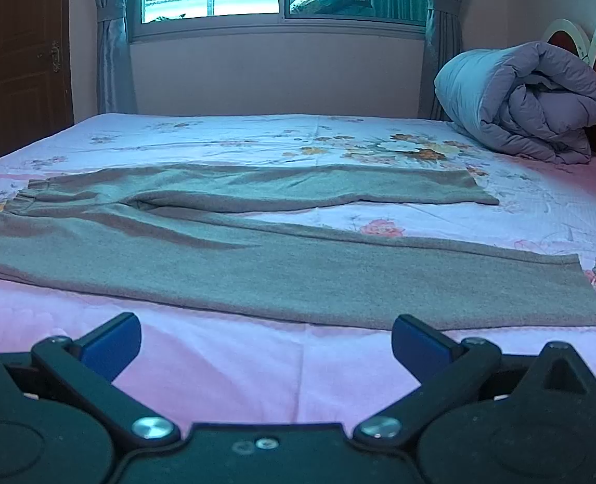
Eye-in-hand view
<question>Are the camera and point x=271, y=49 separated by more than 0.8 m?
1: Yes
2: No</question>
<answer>1</answer>
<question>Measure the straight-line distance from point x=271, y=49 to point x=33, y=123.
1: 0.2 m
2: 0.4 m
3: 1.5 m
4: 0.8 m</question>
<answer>3</answer>
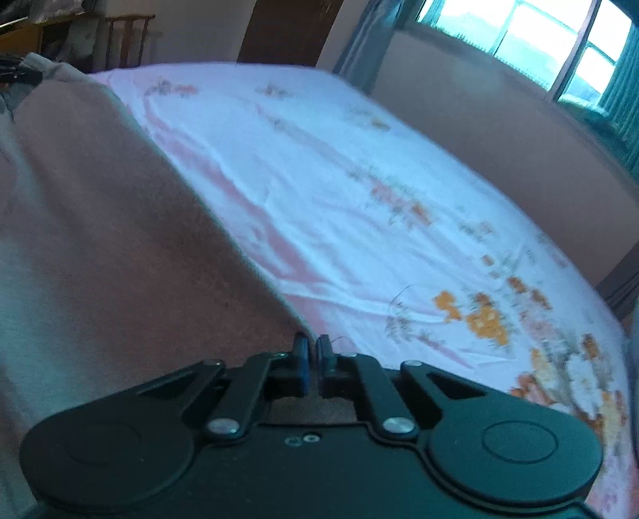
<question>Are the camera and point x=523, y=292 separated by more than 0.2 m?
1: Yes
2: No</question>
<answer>1</answer>
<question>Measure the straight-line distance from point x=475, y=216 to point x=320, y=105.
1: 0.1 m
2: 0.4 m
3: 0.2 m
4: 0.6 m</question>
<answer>2</answer>
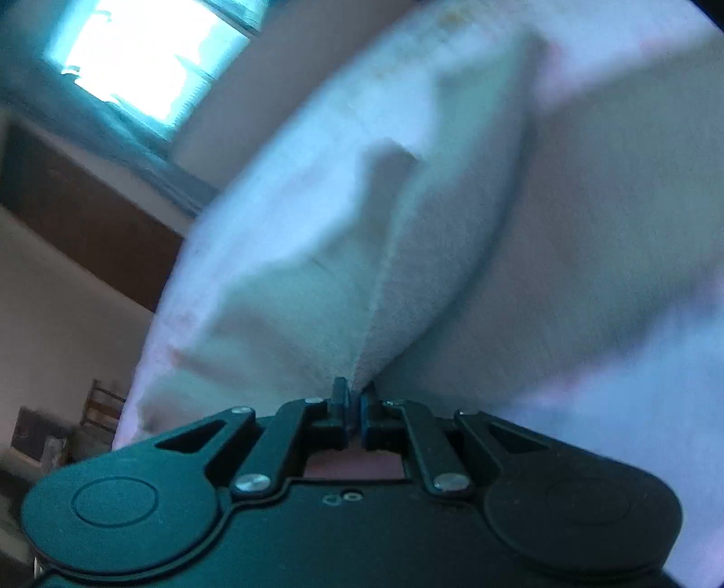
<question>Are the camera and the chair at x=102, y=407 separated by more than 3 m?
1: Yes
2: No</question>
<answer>2</answer>
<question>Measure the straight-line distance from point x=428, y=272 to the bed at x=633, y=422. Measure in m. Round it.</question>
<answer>0.1 m.</answer>
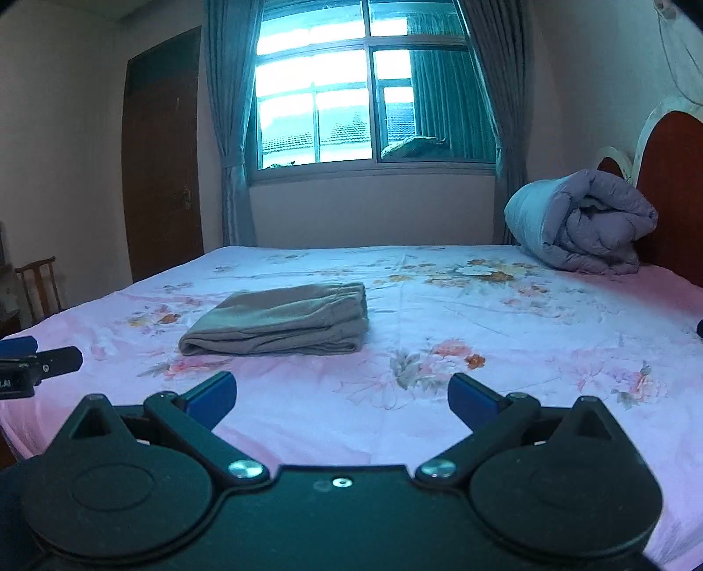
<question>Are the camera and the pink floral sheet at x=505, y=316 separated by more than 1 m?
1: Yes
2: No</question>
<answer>2</answer>
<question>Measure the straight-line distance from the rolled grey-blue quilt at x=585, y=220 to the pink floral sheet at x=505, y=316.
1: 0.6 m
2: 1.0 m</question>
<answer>1</answer>
